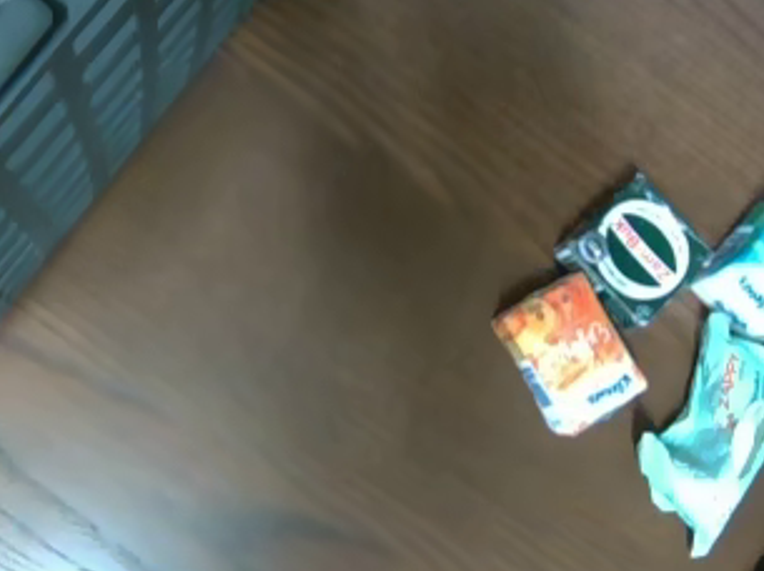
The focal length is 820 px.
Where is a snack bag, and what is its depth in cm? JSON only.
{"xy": [559, 334], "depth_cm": 43.0}
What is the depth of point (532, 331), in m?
0.432
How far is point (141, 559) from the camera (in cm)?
41.5
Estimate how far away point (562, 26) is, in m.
0.487
